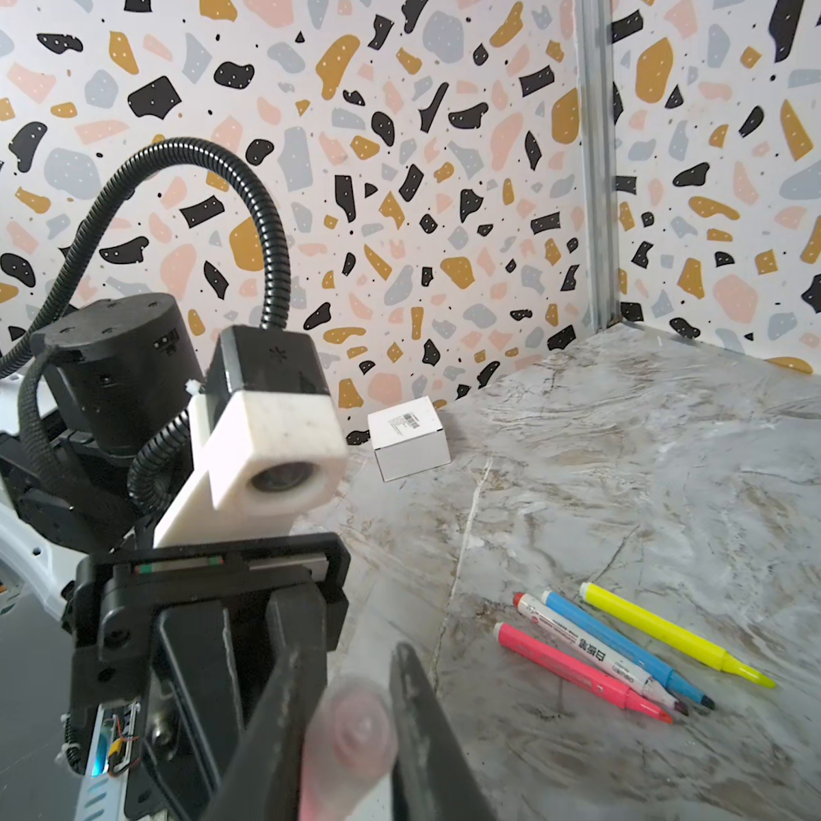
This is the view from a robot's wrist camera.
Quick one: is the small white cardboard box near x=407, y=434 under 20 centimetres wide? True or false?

true

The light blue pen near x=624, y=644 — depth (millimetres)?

The camera is 340 millimetres from the light blue pen near x=624, y=644.

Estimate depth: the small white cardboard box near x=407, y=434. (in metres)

I'd estimate 0.586 metres.

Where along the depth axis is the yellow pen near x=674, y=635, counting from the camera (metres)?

It's roughly 0.336 metres from the lens.

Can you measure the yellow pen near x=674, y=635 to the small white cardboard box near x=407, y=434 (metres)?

Best guess: 0.322 metres.

